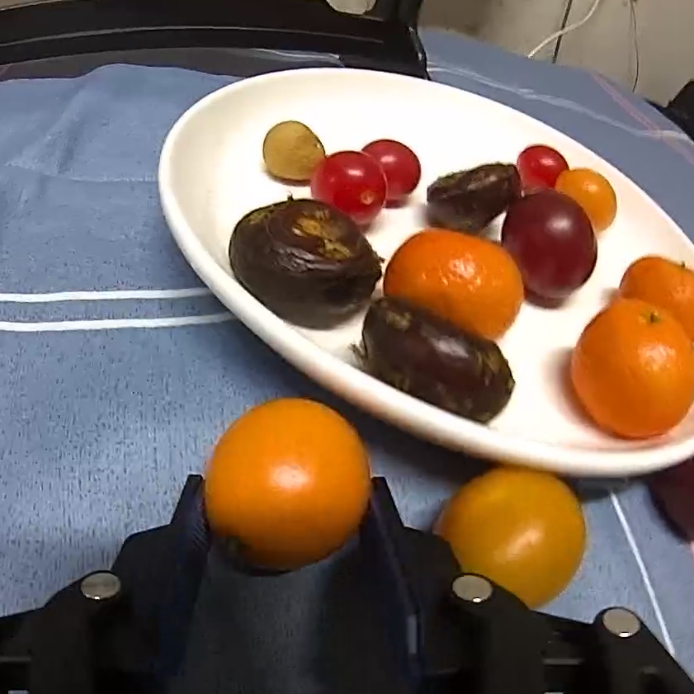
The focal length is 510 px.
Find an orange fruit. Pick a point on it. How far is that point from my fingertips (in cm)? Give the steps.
Where the fingertips would meet: at (283, 498), depth ≈ 13.1 cm
Orange fruit: at (285, 483), depth ≈ 9.8 cm
Forward = object depth - fingertip depth = 9.8 - 13.1 = -3.3 cm
Right of the fingertips ≈ 0.0 cm
Down from the fingertips ≈ -1.2 cm
Distance = sqrt(forward^2 + right^2 + down^2) = sqrt((-3.3)^2 + 0.0^2 + (-1.2)^2) = 3.5 cm
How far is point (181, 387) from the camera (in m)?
0.14
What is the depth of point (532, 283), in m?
0.17
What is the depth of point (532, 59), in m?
0.51
